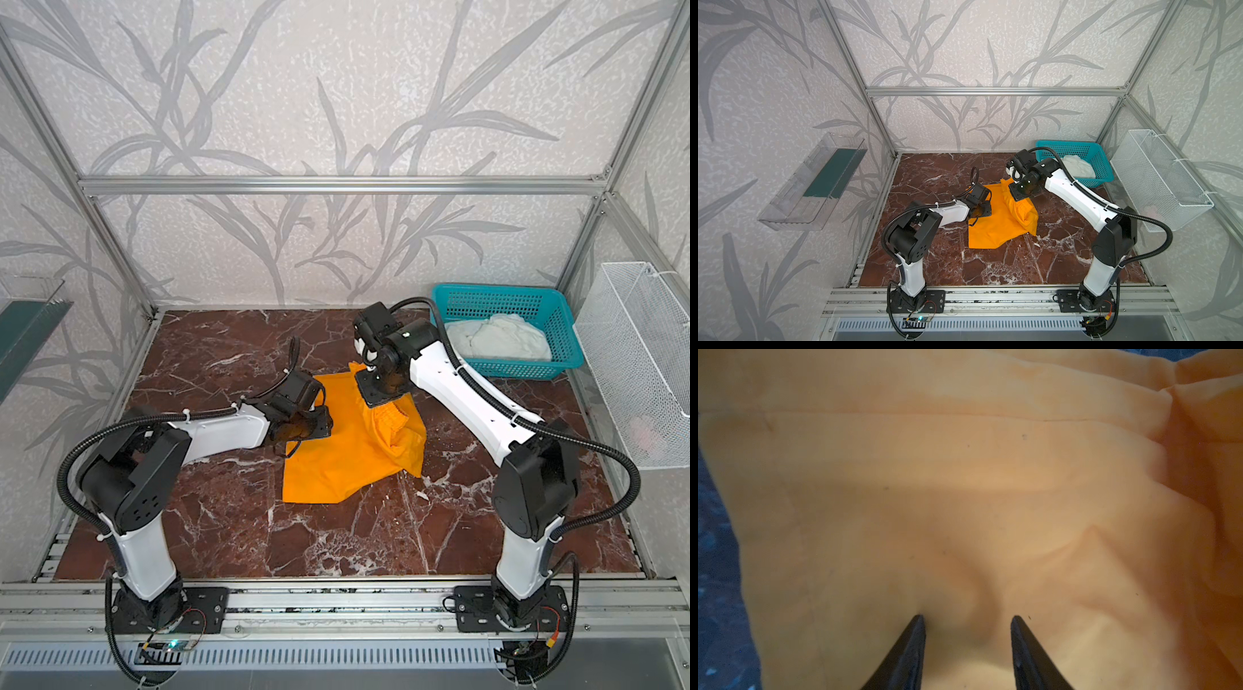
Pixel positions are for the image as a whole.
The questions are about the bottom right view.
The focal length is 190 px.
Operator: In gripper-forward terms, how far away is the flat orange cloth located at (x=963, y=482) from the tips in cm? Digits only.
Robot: 4
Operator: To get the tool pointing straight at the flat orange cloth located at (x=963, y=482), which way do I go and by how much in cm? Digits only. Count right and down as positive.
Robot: (0, -6)
